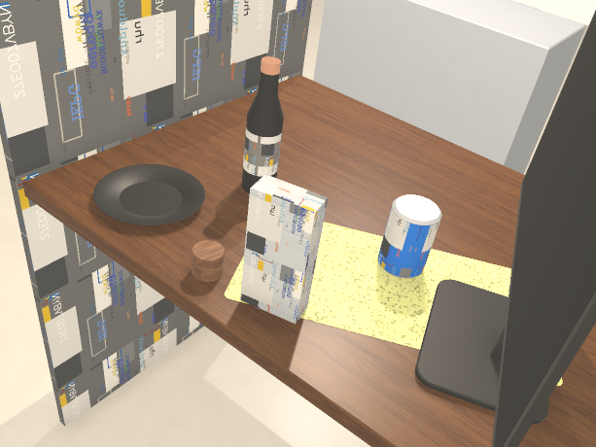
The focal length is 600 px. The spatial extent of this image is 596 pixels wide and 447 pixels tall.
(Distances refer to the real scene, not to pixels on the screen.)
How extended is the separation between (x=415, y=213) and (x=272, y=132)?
10.72 inches

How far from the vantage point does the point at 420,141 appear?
128.2 centimetres

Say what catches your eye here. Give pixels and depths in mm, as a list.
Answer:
- can (408, 235): 858 mm
- plate (149, 194): 994 mm
- cylinder (207, 260): 825 mm
- box (281, 247): 743 mm

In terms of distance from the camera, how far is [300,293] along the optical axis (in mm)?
770

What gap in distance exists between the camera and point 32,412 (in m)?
1.393

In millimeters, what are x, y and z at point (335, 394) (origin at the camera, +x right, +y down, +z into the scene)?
(46, 208, 719)

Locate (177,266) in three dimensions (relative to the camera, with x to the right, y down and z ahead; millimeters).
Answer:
(-175, 63, 868)

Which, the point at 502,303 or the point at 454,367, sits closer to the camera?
the point at 454,367

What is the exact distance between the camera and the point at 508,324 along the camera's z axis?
68.1 centimetres

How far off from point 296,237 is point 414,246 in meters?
0.225

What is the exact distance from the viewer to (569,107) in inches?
29.76

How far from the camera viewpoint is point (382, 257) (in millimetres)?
911

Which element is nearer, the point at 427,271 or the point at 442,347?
the point at 442,347

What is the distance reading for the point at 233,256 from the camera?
903 millimetres

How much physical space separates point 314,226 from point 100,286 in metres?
0.703

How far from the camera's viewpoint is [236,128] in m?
1.221

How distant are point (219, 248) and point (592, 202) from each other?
1.666 ft
